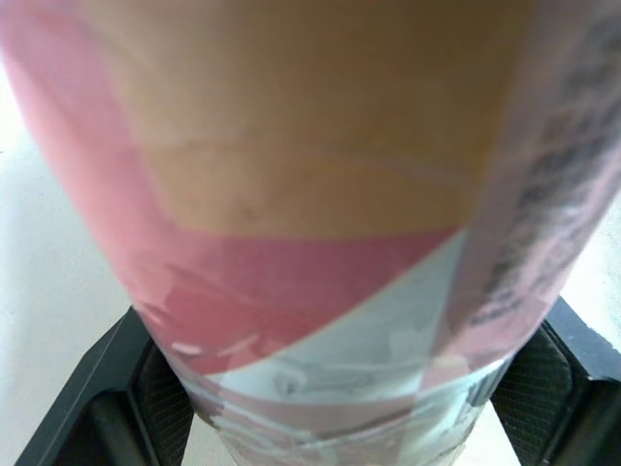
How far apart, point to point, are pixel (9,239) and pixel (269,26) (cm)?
17 cm
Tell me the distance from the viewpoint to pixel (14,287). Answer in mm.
144 mm
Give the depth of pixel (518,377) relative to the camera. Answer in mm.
70 mm
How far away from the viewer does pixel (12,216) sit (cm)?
16 cm
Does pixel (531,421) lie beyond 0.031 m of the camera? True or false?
True
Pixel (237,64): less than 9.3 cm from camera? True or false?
True
